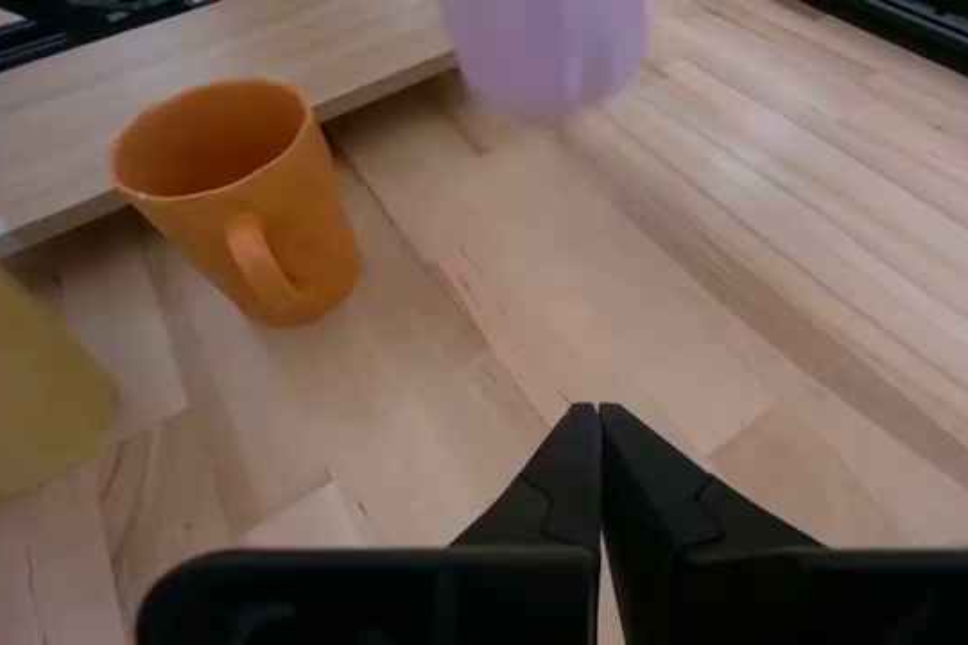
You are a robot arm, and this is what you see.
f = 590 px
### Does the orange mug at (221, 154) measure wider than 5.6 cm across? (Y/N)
Y

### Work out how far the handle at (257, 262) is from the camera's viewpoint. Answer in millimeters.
From the lens, the handle at (257, 262) is about 235 mm away.

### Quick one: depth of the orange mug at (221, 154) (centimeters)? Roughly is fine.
Measured from the camera, the orange mug at (221, 154) is 29 cm away.

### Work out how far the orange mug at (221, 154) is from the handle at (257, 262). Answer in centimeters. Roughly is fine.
The orange mug at (221, 154) and the handle at (257, 262) are 9 cm apart.

